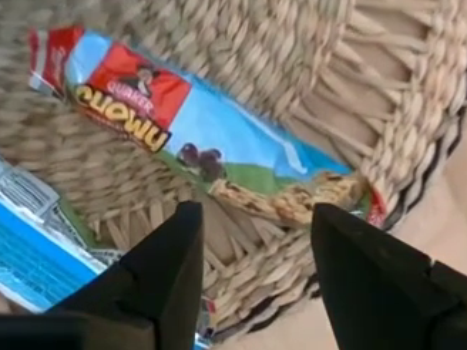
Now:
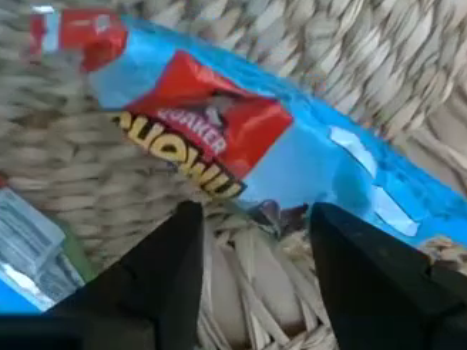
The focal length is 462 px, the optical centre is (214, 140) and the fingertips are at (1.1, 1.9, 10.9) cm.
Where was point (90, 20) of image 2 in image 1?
[64, 29]
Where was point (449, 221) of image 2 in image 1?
[324, 166]
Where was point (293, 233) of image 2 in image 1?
[217, 179]
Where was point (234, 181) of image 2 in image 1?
[162, 131]
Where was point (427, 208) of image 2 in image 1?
[310, 159]
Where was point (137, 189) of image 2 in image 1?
[108, 164]
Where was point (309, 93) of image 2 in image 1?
[218, 88]
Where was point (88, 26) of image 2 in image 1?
[63, 31]
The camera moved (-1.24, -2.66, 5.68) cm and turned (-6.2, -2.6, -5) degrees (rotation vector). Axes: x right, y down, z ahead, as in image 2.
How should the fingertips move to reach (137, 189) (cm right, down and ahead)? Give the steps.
Same point in image 1: (108, 164)
Lens distortion: small
Corrected for the turn = (108, 164) rotated by (6.2, 2.6, 5) degrees = (130, 106)
Parallax in y = 106 - 189 = -83 px
Pixels from centre = 106 - 140 = -34 px
Depth = (focal length · move down - pixels from centre · move ahead) / parallax = (462 · (-2.66) - (-34) · 5.68) / (-83) = (-1228.92 - (-193.12)) / (-83) = -1035.8 / (-83) = 12.5 cm
Right of the camera = (x - centre x) · depth / focal length = (137 - 214) · 12.5 / 462 = -2.1 cm
Down from the camera = (y - centre y) · depth / focal length = (189 - 140) · 12.5 / 462 = 1.3 cm
Offset = (right, down, depth) - fingertips = (-2.1, 1.3, 12.5) - (1.1, 1.9, 10.9) = (-3.2, -0.6, 1.6) cm
Would closing now pinch that exact spot? no
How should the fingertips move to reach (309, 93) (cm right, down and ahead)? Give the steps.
Same point in image 1: (218, 88)
Lens distortion: small
Corrected for the turn = (218, 88) rotated by (6.2, 2.6, 5) degrees = (246, 38)
Parallax in x = 246 - 309 = -63 px
Pixels from centre = 246 - 214 = 32 px
Depth = (focal length · move right - pixels from centre · move ahead) / parallax = (462 · (-1.24) - 32 · 5.68) / (-63) = (-572.88 - 181.76) / (-63) = -754.64 / (-63) = 12.0 cm
Right of the camera = (x - centre x) · depth / focal length = (309 - 214) · 12.0 / 462 = 2.5 cm
Down from the camera = (y - centre y) · depth / focal length = (93 - 140) · 12.0 / 462 = -1.2 cm
Offset = (right, down, depth) - fingertips = (2.5, -1.2, 12.0) - (1.1, 1.9, 10.9) = (1.4, -3.1, 1.1) cm
Would closing now pinch that exact spot? no
